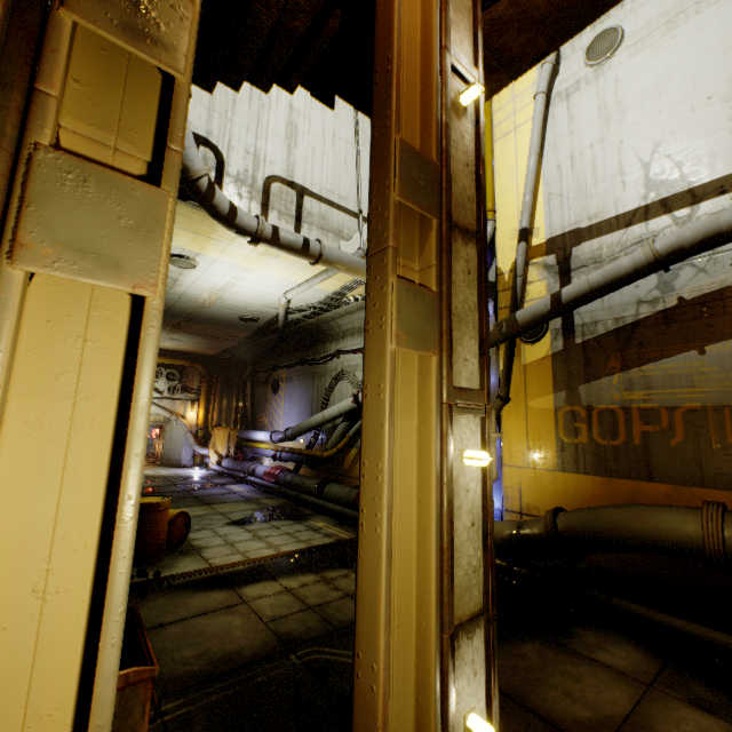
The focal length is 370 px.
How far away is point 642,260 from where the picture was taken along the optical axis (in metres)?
6.28

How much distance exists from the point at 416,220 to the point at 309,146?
8.03 metres

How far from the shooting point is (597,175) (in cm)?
820

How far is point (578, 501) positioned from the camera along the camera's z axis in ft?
25.2

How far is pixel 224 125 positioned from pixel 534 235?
766cm

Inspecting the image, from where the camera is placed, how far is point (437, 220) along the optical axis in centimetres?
272

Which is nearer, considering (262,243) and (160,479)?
(262,243)

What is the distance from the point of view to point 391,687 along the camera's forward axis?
7.34ft

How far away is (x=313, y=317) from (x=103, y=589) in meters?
13.6

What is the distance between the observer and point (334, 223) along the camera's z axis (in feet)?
31.3

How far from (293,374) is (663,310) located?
48.9 ft

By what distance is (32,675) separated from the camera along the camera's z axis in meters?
1.29

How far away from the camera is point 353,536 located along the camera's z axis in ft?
30.8

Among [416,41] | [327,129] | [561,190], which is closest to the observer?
[416,41]

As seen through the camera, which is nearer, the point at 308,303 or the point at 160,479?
the point at 308,303

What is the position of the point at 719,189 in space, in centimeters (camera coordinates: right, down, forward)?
(632, -316, 654)

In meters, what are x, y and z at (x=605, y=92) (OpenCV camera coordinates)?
(5.43, -6.20, 8.29)

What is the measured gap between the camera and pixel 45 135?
134 centimetres

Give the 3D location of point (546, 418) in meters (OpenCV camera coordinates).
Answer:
(4.14, 1.20, 8.41)

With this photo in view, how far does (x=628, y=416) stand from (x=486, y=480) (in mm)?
6055

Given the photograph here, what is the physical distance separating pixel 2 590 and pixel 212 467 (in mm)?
22114

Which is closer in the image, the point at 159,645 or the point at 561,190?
the point at 159,645

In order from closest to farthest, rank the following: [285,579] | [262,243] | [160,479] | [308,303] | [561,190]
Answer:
[285,579]
[262,243]
[561,190]
[308,303]
[160,479]
